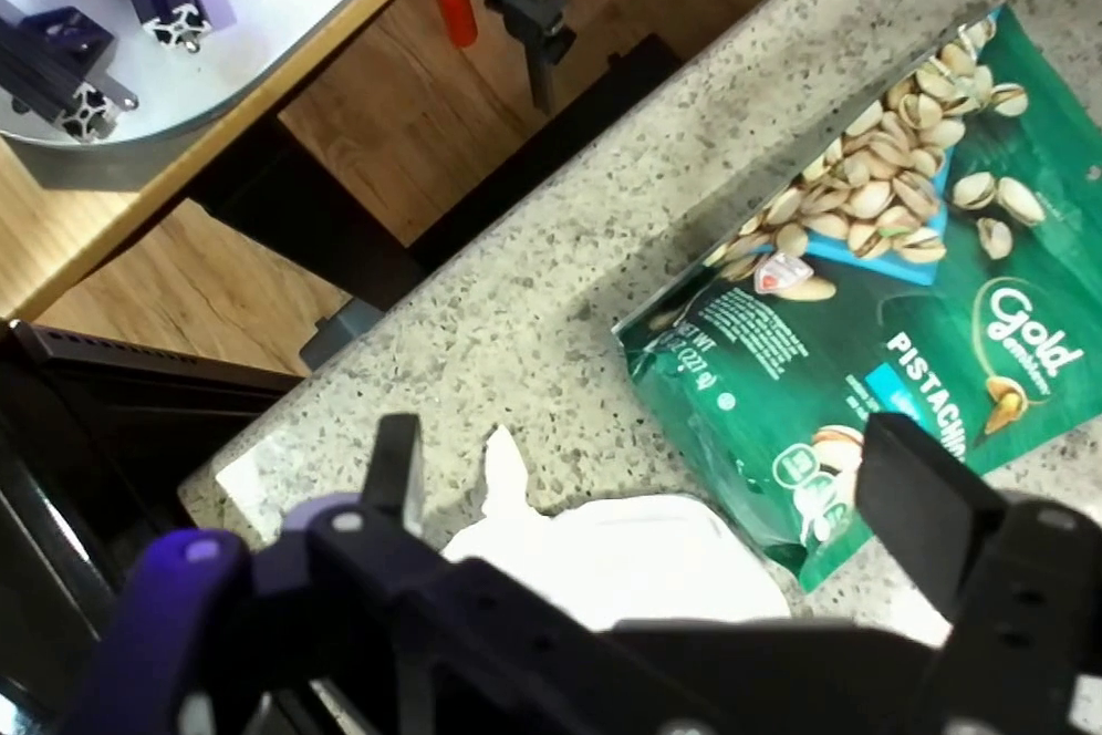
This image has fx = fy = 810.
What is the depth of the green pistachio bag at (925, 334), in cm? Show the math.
Actual size ≈ 12.6 cm
Opposite edges: (798, 177), (1022, 453)
Size in the image = √((1022 - 798)² + (453 - 177)²) = 355 px
Depth = focal length × actual size / size in the image = 810 × 12.6 / 355 = 28.7 cm
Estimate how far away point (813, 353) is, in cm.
26.4
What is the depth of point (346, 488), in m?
0.327
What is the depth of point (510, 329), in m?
0.326
